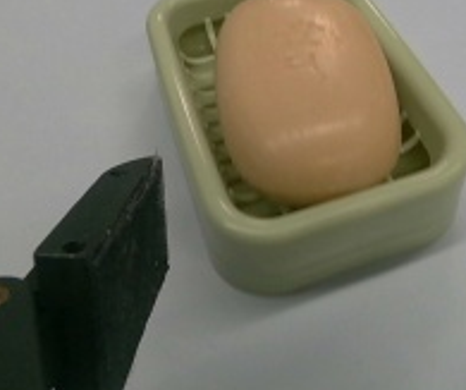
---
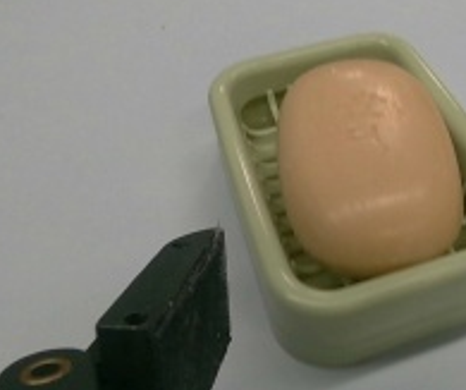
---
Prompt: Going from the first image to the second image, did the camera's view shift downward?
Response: No

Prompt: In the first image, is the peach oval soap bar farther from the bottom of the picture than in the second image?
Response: Yes

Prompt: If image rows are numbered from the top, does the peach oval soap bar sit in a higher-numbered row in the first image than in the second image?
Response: No

